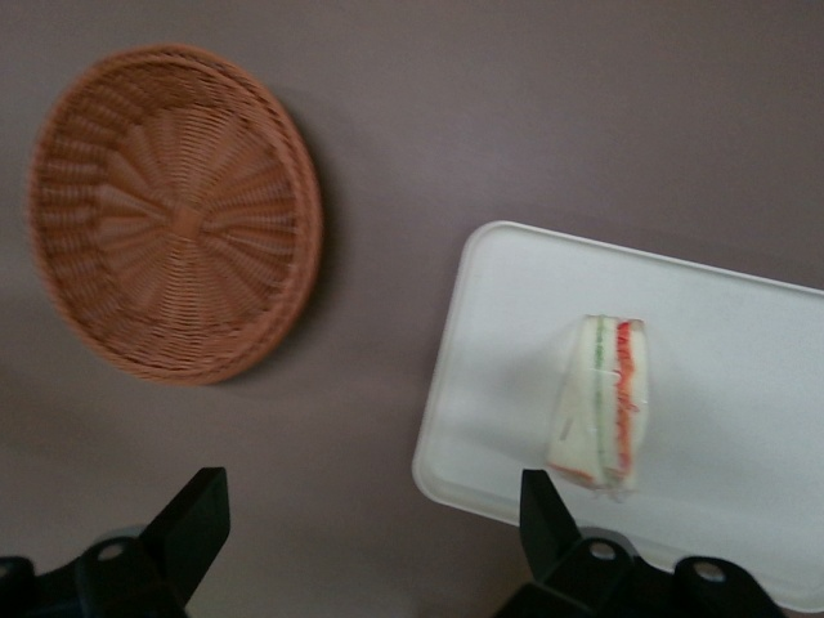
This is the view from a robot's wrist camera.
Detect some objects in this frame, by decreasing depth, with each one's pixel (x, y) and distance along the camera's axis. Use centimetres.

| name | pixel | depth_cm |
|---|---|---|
| brown wicker basket | [175, 215] | 47.8 |
| white plastic tray | [731, 456] | 42.2 |
| wrapped sandwich | [601, 415] | 37.6 |

